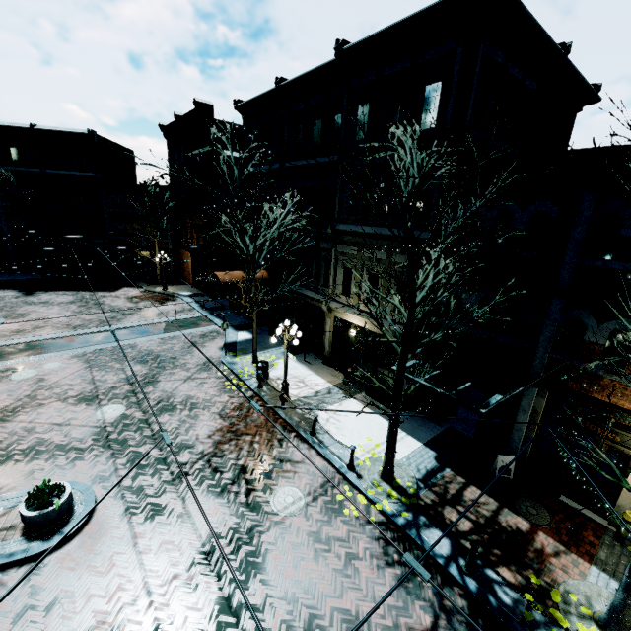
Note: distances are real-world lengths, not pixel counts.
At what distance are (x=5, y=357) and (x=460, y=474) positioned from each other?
71.5ft

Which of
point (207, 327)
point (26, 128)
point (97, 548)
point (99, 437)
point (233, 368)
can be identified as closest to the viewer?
point (97, 548)

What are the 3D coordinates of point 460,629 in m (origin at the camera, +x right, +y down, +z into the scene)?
(3.01, 6.50, 6.53)

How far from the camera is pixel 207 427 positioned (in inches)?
474

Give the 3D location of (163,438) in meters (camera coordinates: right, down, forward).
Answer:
(-1.98, 1.60, 4.10)

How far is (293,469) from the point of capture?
10.3 metres

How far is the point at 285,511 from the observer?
8852mm

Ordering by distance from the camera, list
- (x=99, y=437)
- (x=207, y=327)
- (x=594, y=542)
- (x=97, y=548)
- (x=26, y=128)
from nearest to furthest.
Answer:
(x=97, y=548), (x=594, y=542), (x=99, y=437), (x=207, y=327), (x=26, y=128)

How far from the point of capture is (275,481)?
9812mm

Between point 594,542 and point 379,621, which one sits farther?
point 594,542

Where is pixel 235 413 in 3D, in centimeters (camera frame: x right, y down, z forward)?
(-330, 403, 1296)

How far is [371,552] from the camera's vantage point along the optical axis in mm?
7914

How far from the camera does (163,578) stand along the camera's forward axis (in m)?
7.09

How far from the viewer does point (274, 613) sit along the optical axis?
6.59 m

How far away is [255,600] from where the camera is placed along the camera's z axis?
679cm

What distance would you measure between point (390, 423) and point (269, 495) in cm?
417

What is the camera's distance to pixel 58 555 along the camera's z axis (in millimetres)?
7410

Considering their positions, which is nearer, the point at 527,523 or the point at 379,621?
the point at 379,621

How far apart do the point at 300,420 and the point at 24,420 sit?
33.8 ft

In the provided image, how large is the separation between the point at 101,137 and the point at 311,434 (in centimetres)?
3847

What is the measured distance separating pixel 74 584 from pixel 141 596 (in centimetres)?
156

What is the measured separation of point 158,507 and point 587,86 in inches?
917
